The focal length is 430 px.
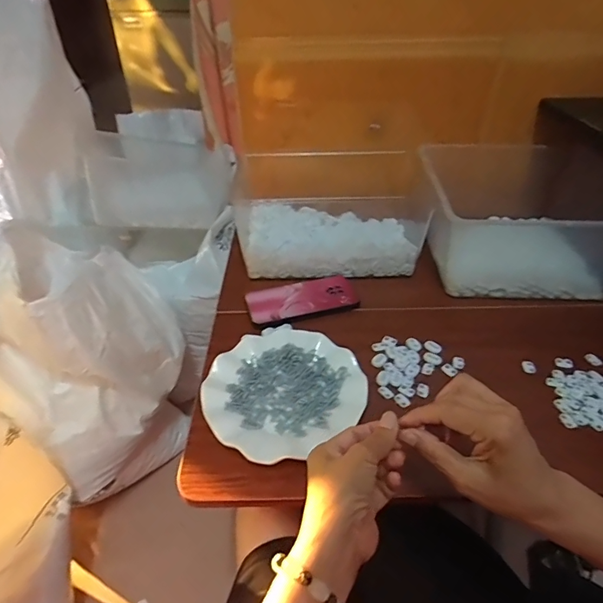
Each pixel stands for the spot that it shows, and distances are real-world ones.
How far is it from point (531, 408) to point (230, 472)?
0.346m

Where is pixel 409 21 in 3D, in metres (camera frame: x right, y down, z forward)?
(0.180, -0.467, 0.722)

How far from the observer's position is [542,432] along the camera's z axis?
1.540 ft

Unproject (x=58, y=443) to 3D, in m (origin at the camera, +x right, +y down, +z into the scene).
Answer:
(-0.424, 0.247, 0.753)

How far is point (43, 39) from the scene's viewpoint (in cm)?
81.8

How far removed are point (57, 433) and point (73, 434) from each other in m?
0.025

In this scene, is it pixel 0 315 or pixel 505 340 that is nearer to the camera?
pixel 505 340

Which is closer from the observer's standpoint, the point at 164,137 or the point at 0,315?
the point at 0,315

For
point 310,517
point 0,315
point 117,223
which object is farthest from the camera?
point 117,223

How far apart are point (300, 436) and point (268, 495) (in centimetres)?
6.8

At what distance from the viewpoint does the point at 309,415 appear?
488 millimetres

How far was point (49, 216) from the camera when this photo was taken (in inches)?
37.95

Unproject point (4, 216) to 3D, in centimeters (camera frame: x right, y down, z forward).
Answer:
(-69.4, -19.8, 100.9)

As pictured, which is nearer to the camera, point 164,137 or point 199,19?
point 199,19

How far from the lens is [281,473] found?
439mm

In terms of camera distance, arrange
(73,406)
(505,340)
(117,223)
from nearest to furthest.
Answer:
(505,340) < (73,406) < (117,223)

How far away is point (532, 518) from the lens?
323mm

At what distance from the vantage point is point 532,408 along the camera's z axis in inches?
19.58

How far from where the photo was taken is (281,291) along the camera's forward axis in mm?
651

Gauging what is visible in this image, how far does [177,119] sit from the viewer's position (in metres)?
1.146

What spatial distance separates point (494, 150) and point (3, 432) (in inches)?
36.50

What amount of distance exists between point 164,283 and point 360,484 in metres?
0.823

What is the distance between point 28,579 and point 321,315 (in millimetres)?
596
